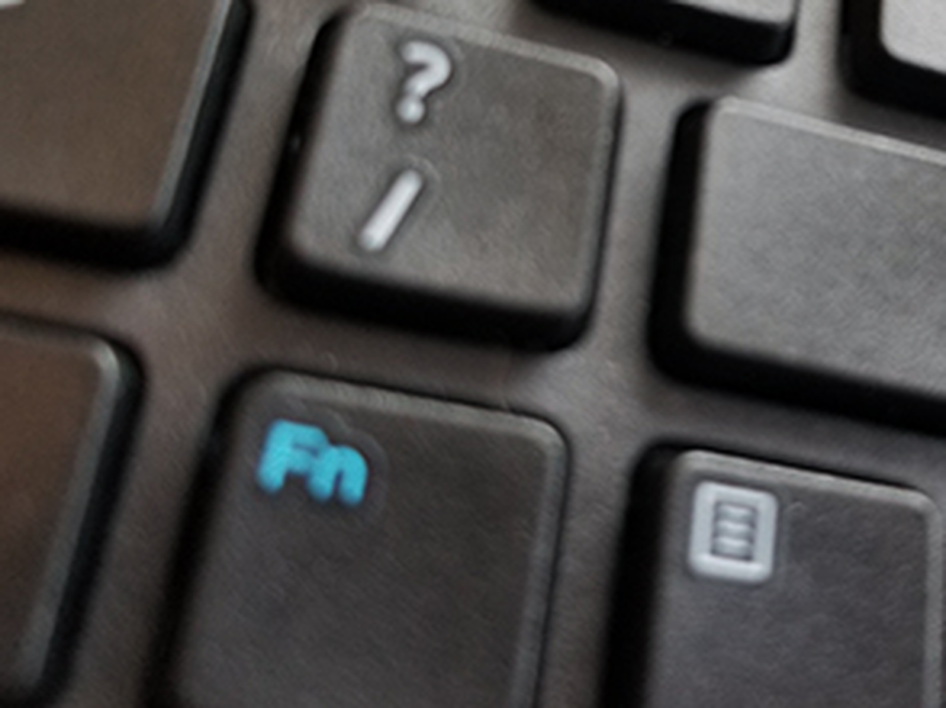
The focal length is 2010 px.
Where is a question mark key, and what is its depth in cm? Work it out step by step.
Location: (445, 181)
Edges: (291, 139), (603, 223)
Apparent size = √((603 - 291)² + (223 - 139)²) = 323 px
Actual size ≈ 1.5 cm
Depth = focal length × actual size / apparent size = 2010 × 1.5 / 323 = 9.3 cm
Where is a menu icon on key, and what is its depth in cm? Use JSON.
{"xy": [732, 532], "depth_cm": 9.1}
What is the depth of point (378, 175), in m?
0.092
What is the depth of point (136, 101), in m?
0.090
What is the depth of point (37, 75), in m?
0.090
